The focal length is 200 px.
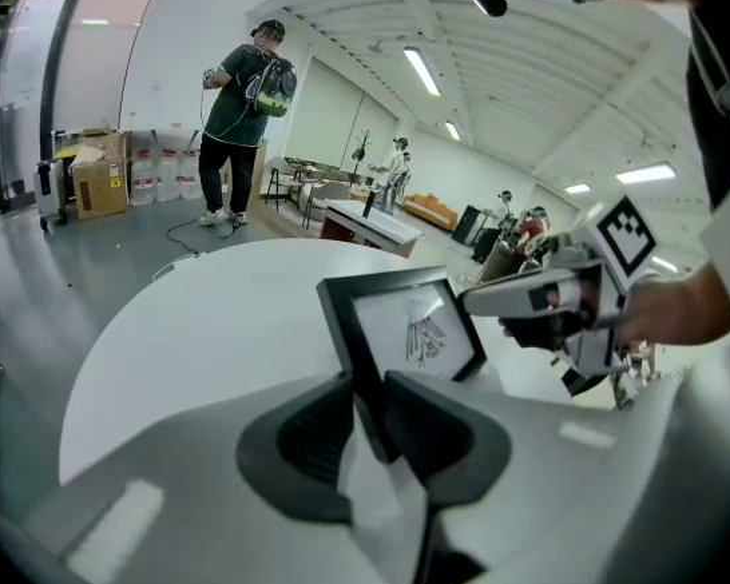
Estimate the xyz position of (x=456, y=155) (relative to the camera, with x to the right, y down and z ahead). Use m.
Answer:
(2.590, -3.797, 4.616)

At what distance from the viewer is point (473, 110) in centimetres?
273.3

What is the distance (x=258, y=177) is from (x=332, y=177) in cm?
186.1

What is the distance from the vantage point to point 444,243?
4631mm

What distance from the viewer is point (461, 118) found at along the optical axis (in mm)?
3133

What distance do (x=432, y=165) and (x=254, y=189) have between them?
4820 mm

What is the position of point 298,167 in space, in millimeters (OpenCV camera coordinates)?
(-1195, -2200, 3102)

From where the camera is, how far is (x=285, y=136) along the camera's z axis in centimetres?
272.4

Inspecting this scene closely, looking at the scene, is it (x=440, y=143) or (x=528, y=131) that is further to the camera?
(x=440, y=143)

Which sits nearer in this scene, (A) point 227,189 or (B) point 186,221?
(B) point 186,221

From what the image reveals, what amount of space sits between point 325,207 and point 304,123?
217.7 centimetres

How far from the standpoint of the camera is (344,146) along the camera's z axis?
395.9 cm

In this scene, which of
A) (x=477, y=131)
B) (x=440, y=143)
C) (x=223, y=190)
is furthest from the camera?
(x=440, y=143)

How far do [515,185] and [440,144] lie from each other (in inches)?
94.17

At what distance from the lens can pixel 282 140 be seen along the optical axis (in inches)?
107.86

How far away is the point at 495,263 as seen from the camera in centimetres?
284.7

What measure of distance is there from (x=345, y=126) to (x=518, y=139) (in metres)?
3.819

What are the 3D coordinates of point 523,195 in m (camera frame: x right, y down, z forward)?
(4.346, -2.548, 4.265)

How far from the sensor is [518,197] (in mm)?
4339

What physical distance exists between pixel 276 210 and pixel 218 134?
6.090ft

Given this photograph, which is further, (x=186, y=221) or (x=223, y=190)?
(x=223, y=190)

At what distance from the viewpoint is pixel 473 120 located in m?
3.190

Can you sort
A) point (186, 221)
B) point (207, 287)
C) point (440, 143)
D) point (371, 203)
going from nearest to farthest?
point (207, 287), point (371, 203), point (186, 221), point (440, 143)
